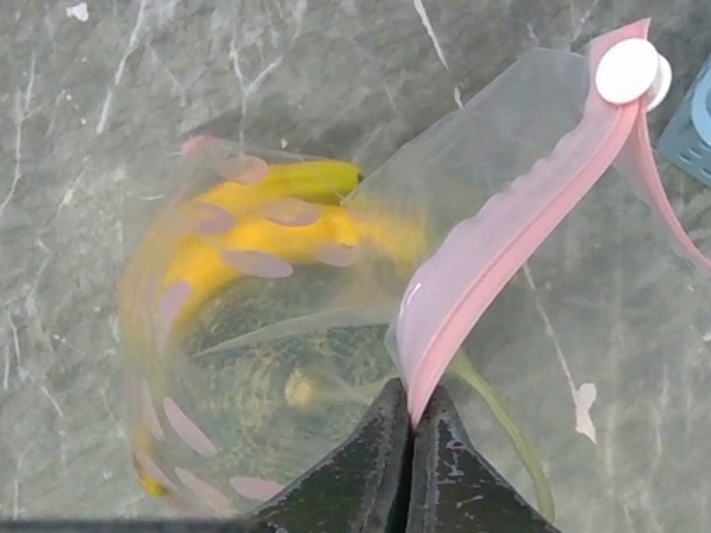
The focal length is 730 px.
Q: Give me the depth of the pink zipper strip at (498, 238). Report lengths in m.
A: The depth is 0.141 m.
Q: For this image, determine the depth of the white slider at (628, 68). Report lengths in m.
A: Around 0.163 m.
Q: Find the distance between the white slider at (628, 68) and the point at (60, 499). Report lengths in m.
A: About 0.377 m.
